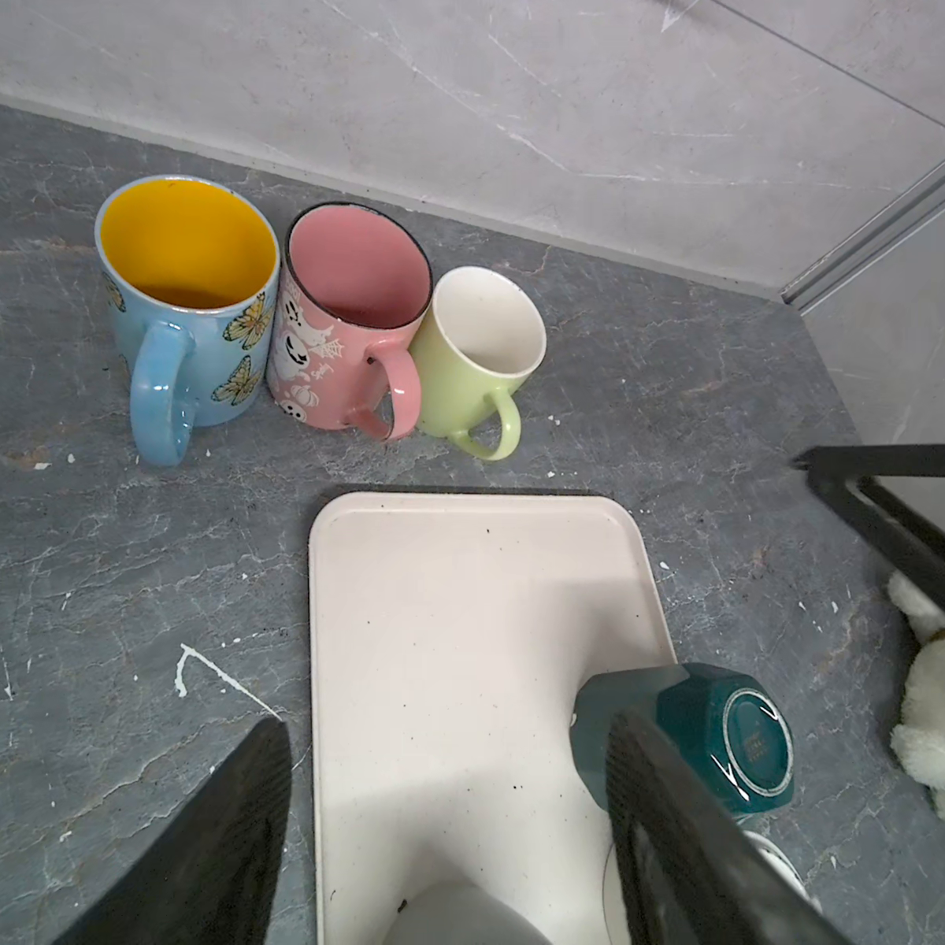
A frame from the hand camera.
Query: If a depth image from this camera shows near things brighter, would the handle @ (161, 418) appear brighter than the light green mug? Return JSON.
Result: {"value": "yes"}
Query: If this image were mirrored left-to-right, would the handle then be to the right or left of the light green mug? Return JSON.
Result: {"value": "right"}
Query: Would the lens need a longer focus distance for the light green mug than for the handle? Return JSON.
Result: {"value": "yes"}
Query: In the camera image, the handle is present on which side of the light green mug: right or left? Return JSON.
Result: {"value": "left"}
